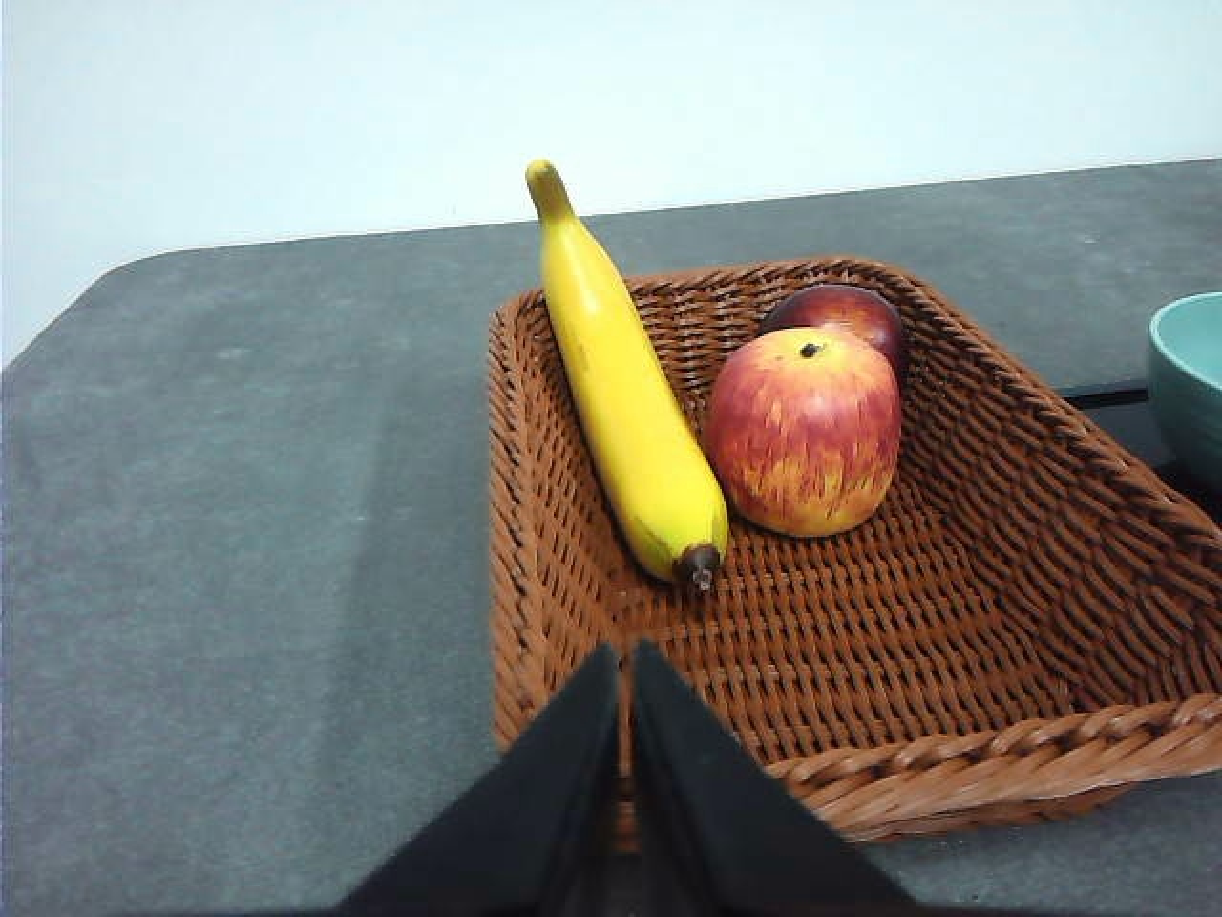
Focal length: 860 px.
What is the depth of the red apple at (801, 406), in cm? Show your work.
True size ≈ 7.5 cm
Opposite edges: (801, 329), (801, 535)
Size in the image = 535 − 329 = 206 px
Depth = focal length × true size / size in the image = 860 × 7.5 / 206 = 31.3 cm
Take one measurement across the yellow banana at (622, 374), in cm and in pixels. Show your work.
True size ≈ 3.5 cm
Opposite edges: (576, 397), (655, 359)
Size in the image = √((655 − 576)² + (397 − 359)²) = 88 px
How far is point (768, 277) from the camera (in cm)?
42.1
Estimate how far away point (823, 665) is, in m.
0.27
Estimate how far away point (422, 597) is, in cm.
31.9
